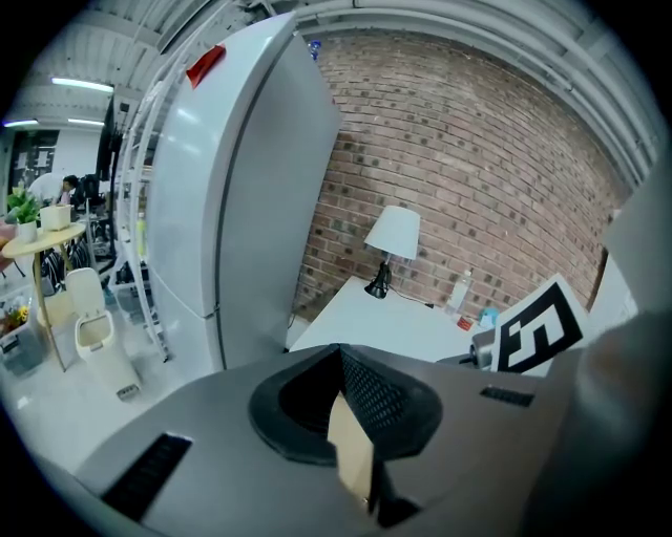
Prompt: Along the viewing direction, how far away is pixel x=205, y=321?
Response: 33.1 centimetres.

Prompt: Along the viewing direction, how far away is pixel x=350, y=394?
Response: 8.9 centimetres.

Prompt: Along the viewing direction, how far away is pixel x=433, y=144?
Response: 58.6 centimetres.

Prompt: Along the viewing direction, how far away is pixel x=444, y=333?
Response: 49.3 centimetres.

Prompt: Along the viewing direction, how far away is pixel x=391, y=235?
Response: 54.1 centimetres.

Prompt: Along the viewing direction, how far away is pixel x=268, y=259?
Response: 54.7 centimetres.

